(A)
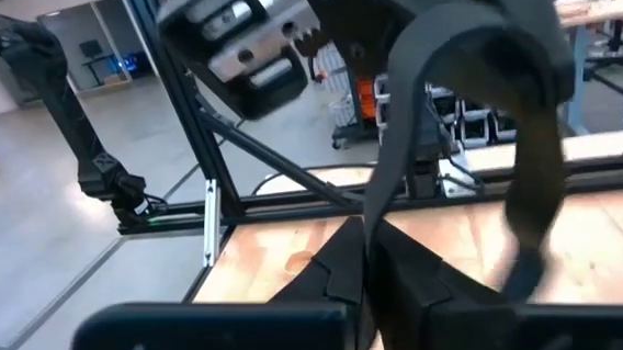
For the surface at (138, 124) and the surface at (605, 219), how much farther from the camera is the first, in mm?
4332 mm.
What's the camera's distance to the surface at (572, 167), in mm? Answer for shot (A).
550 mm.
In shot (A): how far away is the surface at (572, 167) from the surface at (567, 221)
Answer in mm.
123 mm.
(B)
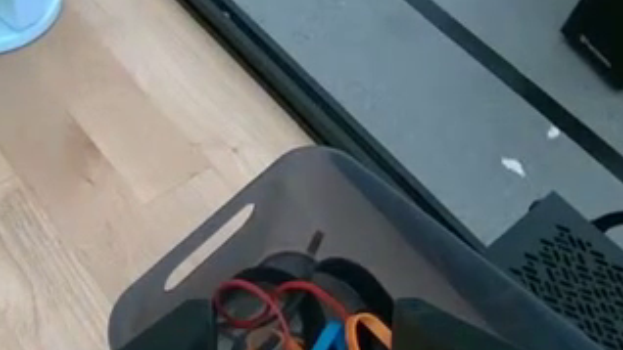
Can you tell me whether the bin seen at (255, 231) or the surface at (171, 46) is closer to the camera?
The bin seen at (255, 231).
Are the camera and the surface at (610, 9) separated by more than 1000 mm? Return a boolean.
True
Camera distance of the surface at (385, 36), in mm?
1736 mm.
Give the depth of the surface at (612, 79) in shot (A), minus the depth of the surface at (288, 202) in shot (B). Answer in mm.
2273 mm.
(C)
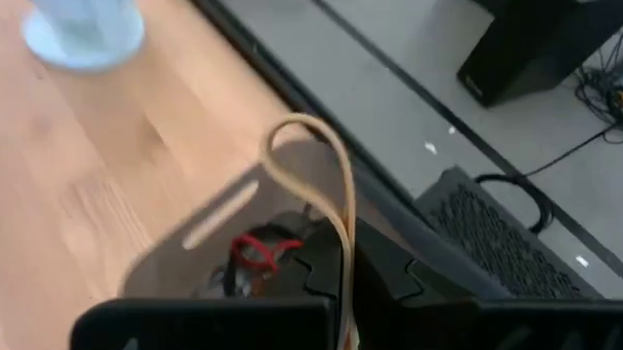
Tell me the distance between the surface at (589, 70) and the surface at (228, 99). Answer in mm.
2390 mm.
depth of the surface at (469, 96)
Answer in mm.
1665 mm.
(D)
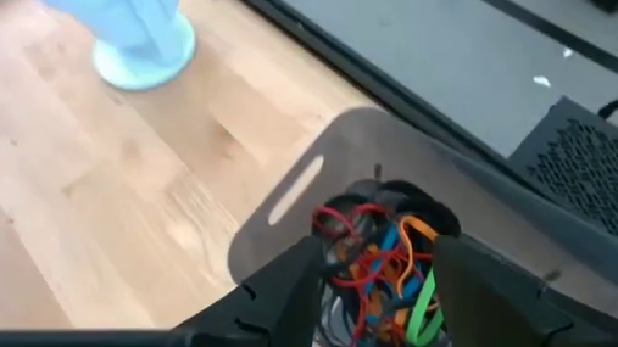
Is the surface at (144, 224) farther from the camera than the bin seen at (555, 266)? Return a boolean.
True
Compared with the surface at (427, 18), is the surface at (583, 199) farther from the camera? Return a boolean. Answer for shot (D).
False
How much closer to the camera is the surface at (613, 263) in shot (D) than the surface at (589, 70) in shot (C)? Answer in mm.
1717 mm.
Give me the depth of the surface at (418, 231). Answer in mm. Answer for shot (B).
295 mm.
